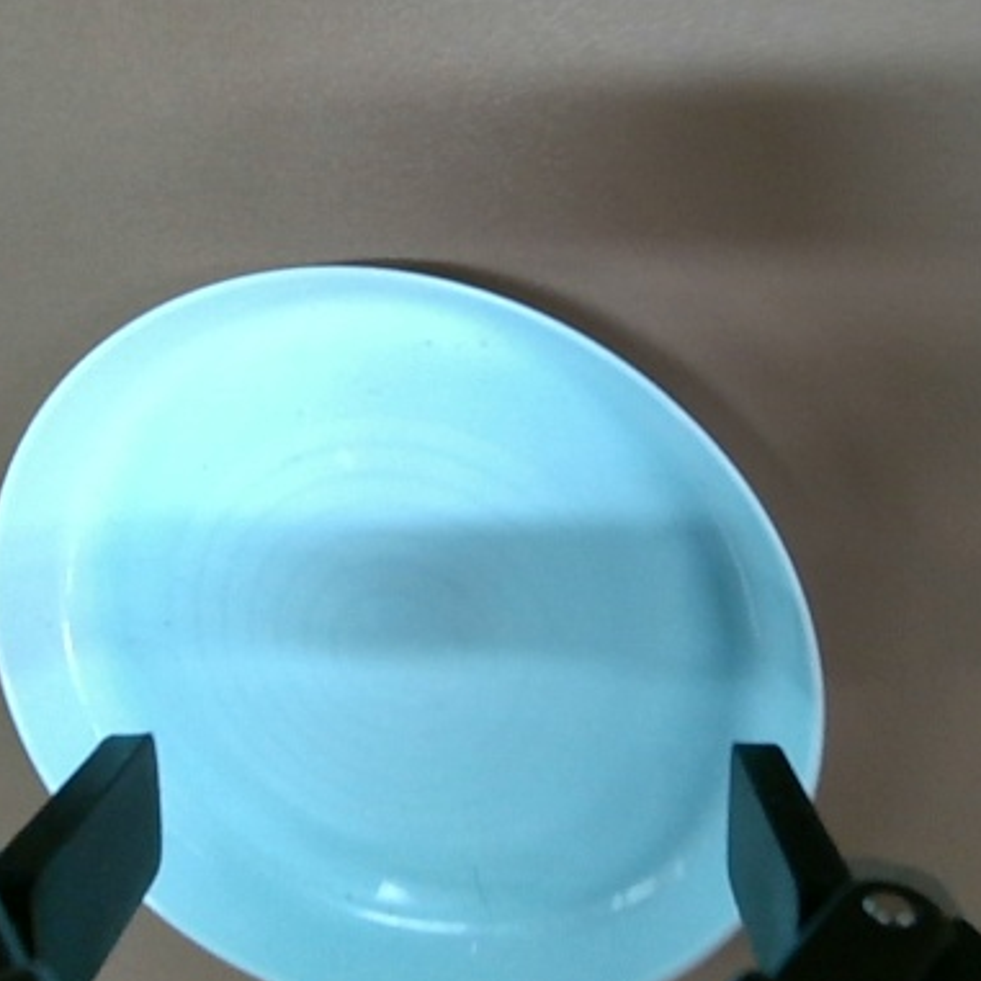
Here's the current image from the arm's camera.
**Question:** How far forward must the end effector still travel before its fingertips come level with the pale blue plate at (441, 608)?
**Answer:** For the fingertips to be even with the pale blue plate at (441, 608), the arm must advance 6.2 cm.

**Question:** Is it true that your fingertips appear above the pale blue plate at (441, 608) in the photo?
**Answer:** No.

